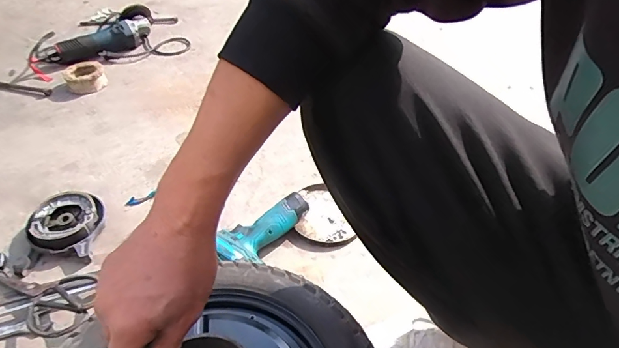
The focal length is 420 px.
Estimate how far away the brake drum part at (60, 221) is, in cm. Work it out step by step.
Edge pixels: (26, 225), (104, 225)
True span ~ 13.7 cm
Span in the image = 104 - 26 = 78 px
Depth = focal length * true span / span in the image = 420 * 13.7 / 78 = 73.8 cm
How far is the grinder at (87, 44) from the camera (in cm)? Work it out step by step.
Edge pixels: (35, 62), (146, 6)
True span ~ 35.5 cm
Span in the image = sqrt((146 - 35)**2 + (62 - 6)**2) = 124 px
Depth = focal length * true span / span in the image = 420 * 35.5 / 124 = 120.2 cm
